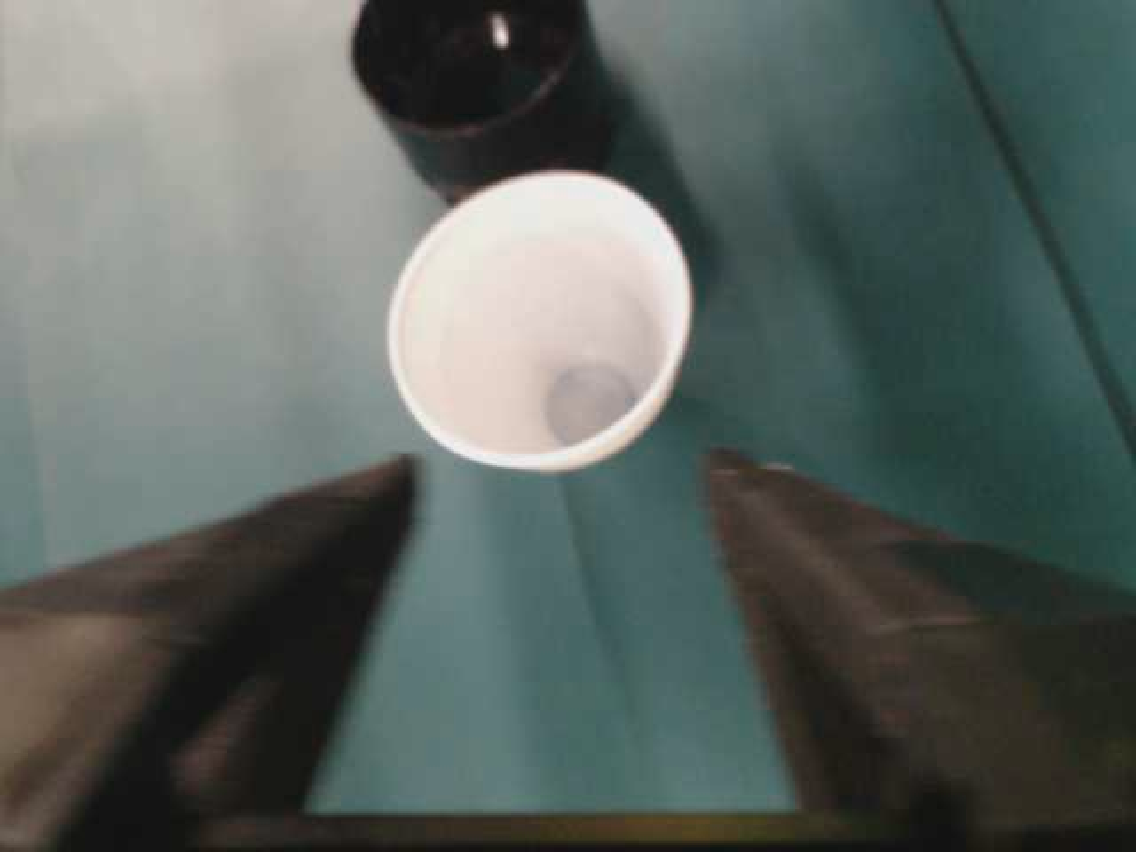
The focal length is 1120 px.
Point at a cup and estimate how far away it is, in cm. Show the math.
Position in the image: (487, 89)
Opposite edges: (371, 101), (609, 101)
Size in the image = 609 − 371 = 238 px
Physical size ≈ 7.7 cm
Depth = focal length × physical size ÷ size in the image = 1120 × 7.7 ÷ 238 = 36.2 cm
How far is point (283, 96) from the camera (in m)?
0.407
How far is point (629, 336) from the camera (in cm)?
34.2
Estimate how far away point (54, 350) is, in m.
0.397
